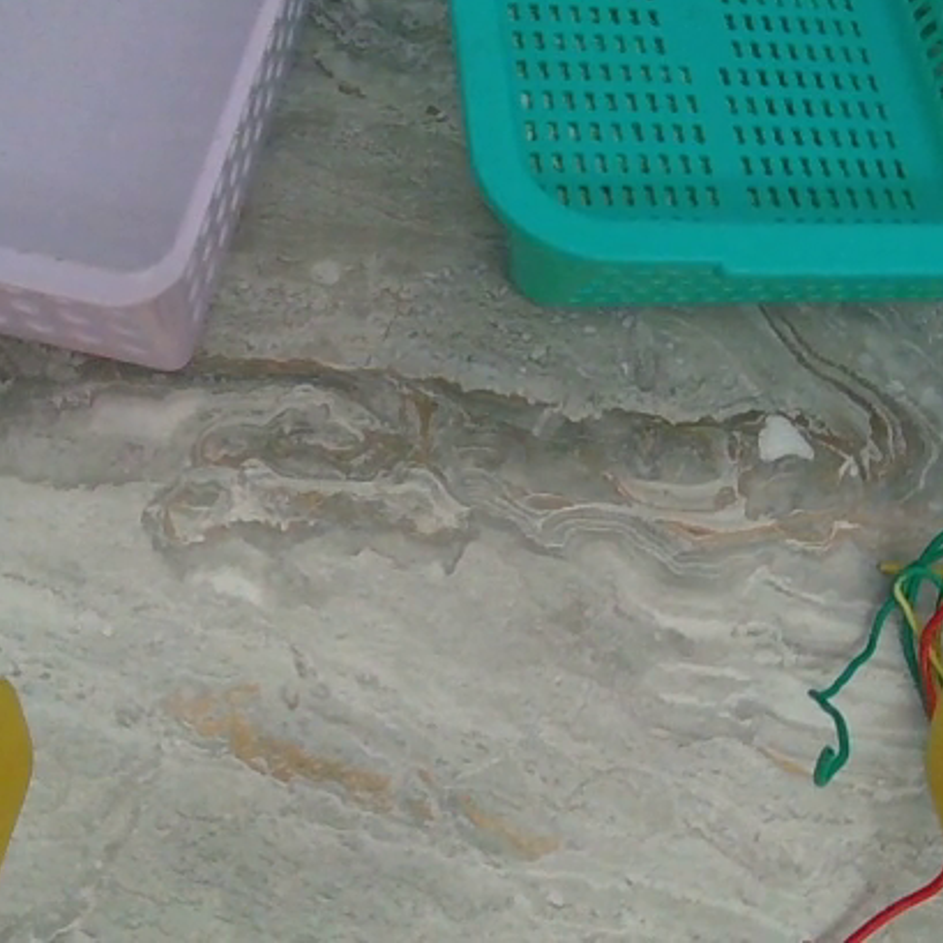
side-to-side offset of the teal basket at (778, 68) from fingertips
5.2in to the right.
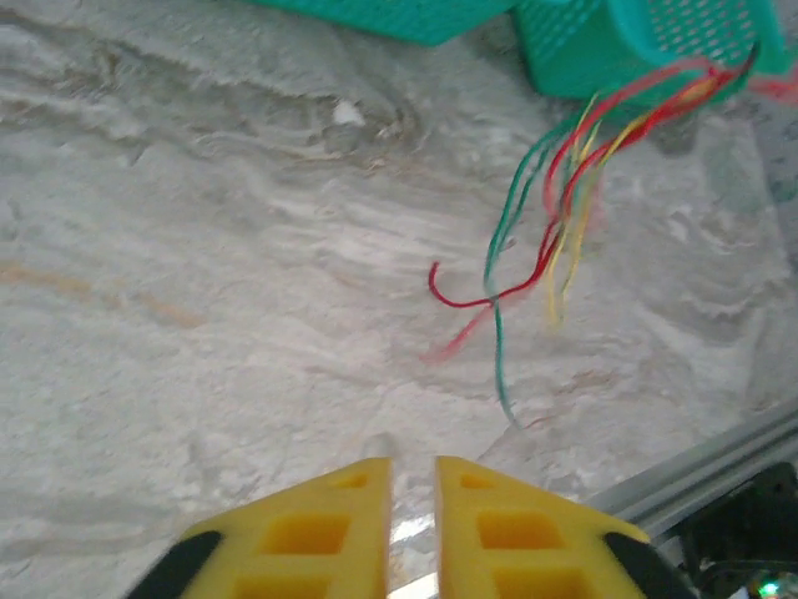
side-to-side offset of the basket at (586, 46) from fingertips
5.0in to the right.
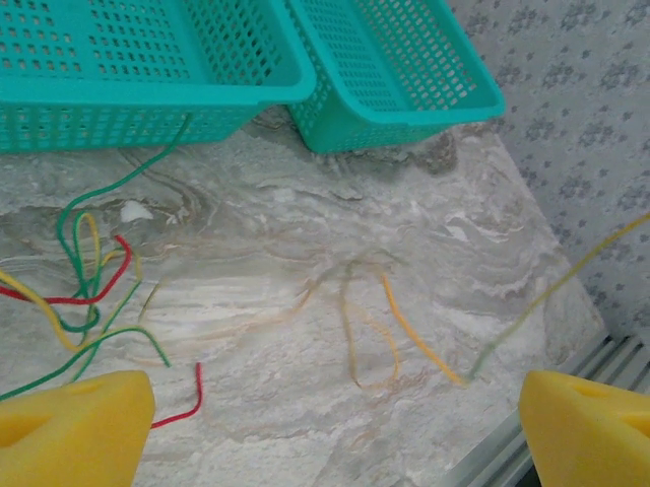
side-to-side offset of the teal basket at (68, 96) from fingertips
5.3in to the left.
